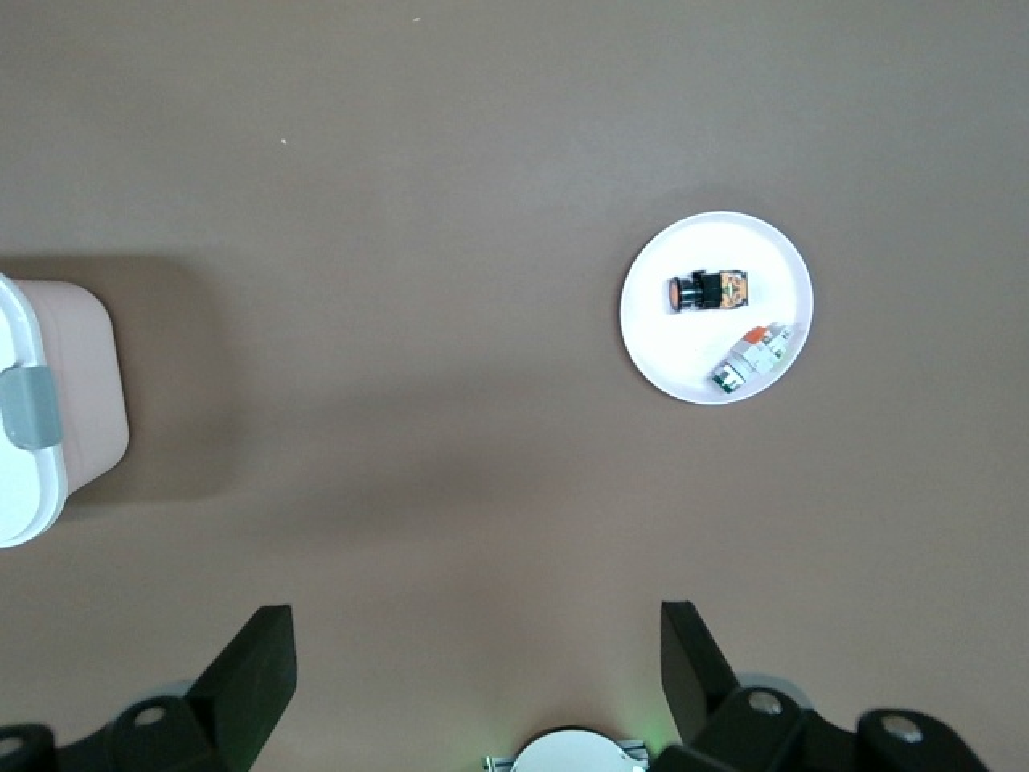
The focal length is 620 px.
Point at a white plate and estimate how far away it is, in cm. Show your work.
Position in the image: (677, 349)
Edge pixels: (621, 308), (812, 308)
Apparent size = 812 - 621 = 191 px
True size ≈ 18.4 cm
Distance = focal length * true size / apparent size = 620 * 18.4 / 191 = 59.7 cm
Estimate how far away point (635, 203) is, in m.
0.596
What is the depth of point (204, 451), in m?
0.650
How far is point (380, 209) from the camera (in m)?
0.600
